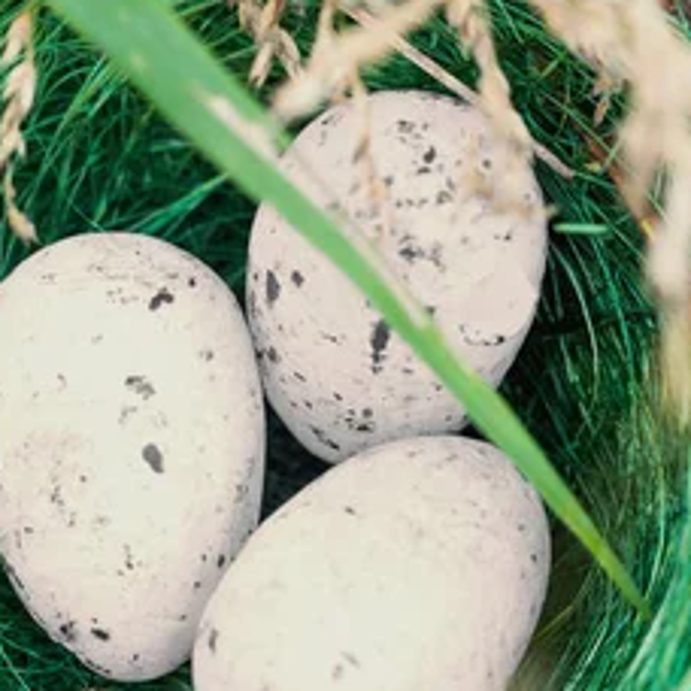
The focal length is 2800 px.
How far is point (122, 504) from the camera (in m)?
0.199
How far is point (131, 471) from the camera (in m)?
0.199
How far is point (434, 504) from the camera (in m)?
0.195
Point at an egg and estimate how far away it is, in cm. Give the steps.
Location: (116, 443)
Opposite edges: (104, 234), (128, 680)
Size in the image = sqrt((128 - 104)**2 + (680 - 234)**2) = 447 px
True size ~ 3.2 cm
Distance from the camera = focal length * true size / size in the image = 2800 * 3.2 / 447 = 20.0 cm
